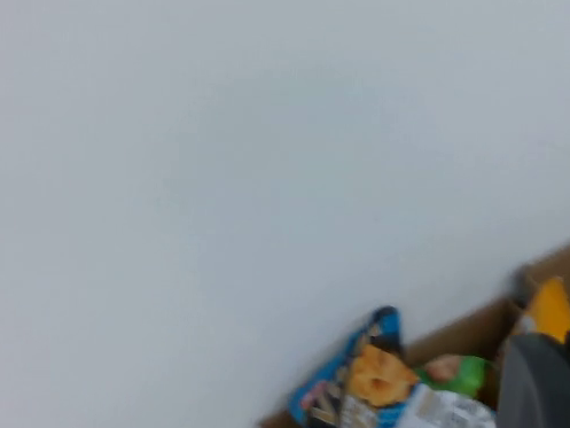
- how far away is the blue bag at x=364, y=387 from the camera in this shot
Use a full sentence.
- From the viewpoint of this photo, the blue bag at x=364, y=387 is 65.4 cm away.
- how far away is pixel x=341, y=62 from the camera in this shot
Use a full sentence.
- From the viewpoint of this photo, pixel x=341, y=62 is 55.3 cm away.
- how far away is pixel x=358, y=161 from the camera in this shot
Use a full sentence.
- From the viewpoint of this photo, pixel x=358, y=161 is 60.4 cm away.
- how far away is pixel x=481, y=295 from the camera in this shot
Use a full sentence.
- From the viewpoint of this photo, pixel x=481, y=295 is 74.7 cm away.
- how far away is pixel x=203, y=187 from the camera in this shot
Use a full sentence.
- From the viewpoint of this photo, pixel x=203, y=187 is 55.4 cm away.
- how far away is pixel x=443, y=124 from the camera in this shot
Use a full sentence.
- From the viewpoint of this photo, pixel x=443, y=124 is 62.3 cm away.
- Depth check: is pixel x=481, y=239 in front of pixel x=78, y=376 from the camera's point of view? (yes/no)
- no
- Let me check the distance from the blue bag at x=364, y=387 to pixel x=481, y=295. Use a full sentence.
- Between the blue bag at x=364, y=387 and pixel x=481, y=295, the distance is 18.1 cm.
